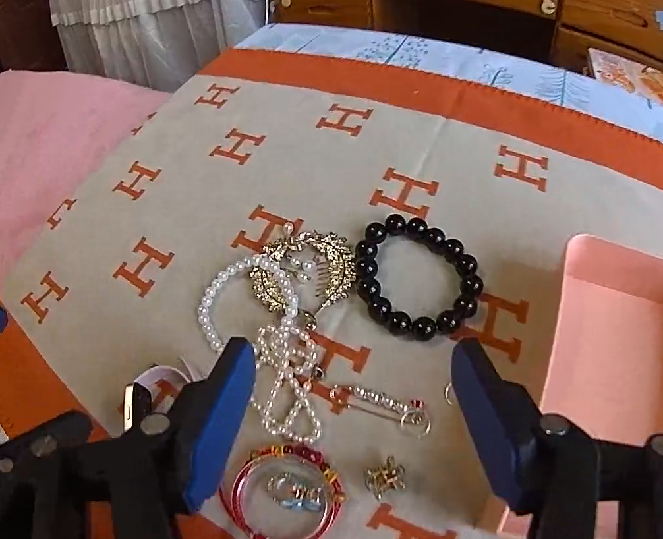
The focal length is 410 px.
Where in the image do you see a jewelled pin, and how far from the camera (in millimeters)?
[381, 402], 221 millimeters

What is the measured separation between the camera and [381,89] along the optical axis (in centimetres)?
39.4

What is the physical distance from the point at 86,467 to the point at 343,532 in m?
0.165

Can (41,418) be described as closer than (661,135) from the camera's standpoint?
Yes

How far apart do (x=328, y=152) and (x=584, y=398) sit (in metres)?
0.282

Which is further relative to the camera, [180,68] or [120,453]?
[180,68]

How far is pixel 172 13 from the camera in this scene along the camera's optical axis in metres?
1.154

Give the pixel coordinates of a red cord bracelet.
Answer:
(285,501)

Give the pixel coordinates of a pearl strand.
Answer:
[279, 352]

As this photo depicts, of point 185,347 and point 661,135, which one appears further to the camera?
point 661,135

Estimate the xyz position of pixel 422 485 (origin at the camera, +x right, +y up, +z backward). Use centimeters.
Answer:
(4.8, -11.9, -19.4)

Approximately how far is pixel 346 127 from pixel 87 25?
191.3 centimetres

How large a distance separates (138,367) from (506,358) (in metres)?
0.244

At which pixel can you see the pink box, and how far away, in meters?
[640,352], 0.204 meters

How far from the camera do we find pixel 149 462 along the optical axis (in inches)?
2.74

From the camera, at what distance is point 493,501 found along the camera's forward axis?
16.8 cm

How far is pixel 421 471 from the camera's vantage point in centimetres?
19.9

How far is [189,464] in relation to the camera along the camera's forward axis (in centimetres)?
7.3

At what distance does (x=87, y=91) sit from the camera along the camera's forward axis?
82.3 cm

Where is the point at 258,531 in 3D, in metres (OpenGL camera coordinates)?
(-0.043, -0.148, -0.190)

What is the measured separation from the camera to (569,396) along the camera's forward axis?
7.92 inches

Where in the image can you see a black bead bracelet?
(422, 279)

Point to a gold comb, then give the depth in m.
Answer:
[304, 269], 0.281 m
